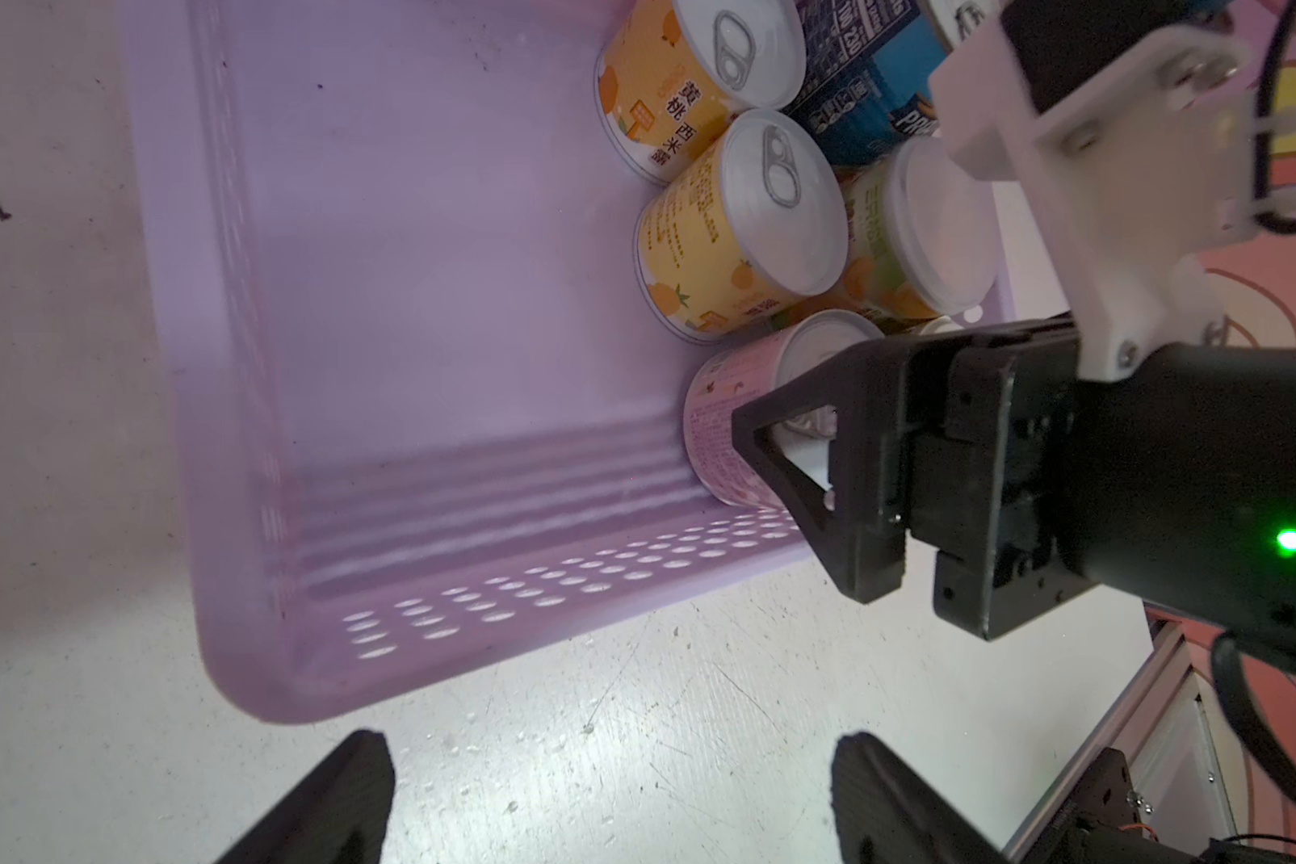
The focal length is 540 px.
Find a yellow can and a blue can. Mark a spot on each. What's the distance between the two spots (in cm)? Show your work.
Yellow can: pixel (739, 234), depth ≈ 21.2 cm
Blue can: pixel (857, 97), depth ≈ 23.9 cm
Difference in the image plane ≈ 8.9 cm
Depth difference = 23.9 − 21.2 = 2.7 cm
Distance = √(difference in the image plane² + depth difference²) = √(8.9² + 2.7²) = 9.3 cm
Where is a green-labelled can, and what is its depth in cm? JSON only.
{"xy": [914, 223], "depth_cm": 23.1}
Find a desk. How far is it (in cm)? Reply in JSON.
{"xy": [2, 402], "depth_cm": 14.9}
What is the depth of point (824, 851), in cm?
27.7
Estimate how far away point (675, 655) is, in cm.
24.7
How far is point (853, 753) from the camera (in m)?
0.088
